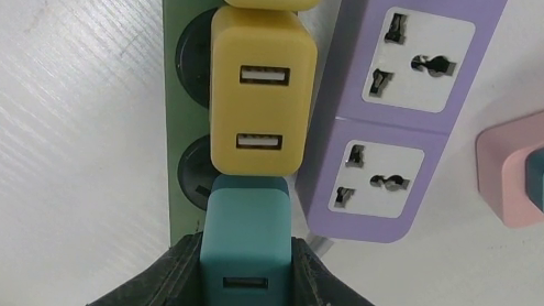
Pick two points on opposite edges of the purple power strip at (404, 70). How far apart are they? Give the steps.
Real size ~ 5.4 cm
Edges: (333, 40), (465, 97)
Size in pixels = sqrt((465 - 333)**2 + (97 - 40)**2) = 144 px
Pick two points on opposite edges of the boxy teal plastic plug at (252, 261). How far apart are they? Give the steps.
Real size ~ 2.5 cm
Edges: (200, 260), (290, 263)
Size in pixels = sqrt((290 - 200)**2 + (263 - 260)**2) = 90 px
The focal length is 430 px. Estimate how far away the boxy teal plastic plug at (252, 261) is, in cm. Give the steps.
Depth = focal length * real size / size in pixels = 430 * 2.5 / 90 = 11.9 cm
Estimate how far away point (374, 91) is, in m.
0.161
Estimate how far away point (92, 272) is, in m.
0.230
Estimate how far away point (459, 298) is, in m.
0.263
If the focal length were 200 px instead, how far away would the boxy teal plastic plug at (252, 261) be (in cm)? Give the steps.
Depth = focal length * real size / size in pixels = 200 * 2.5 / 90 = 5.6 cm
